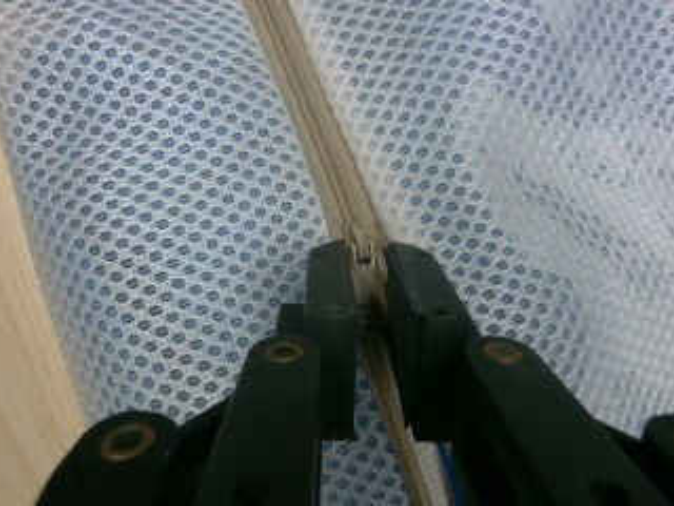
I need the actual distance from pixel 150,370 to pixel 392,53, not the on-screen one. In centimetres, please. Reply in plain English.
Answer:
The real-world distance between pixel 150,370 and pixel 392,53 is approximately 9.3 cm.
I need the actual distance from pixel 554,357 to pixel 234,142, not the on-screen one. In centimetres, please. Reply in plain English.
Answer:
The real-world distance between pixel 554,357 and pixel 234,142 is approximately 8.7 cm.
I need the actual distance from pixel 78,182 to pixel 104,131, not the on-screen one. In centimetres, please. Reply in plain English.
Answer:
The real-world distance between pixel 78,182 and pixel 104,131 is approximately 1.2 cm.
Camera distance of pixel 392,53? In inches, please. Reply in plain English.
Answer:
From the viewpoint of this photo, pixel 392,53 is 4.5 in away.
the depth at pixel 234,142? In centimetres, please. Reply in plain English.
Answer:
The estimated depth of pixel 234,142 from the camera is 10.4 cm.
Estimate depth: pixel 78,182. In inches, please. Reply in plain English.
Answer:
The estimated depth of pixel 78,182 from the camera is 3.8 in.
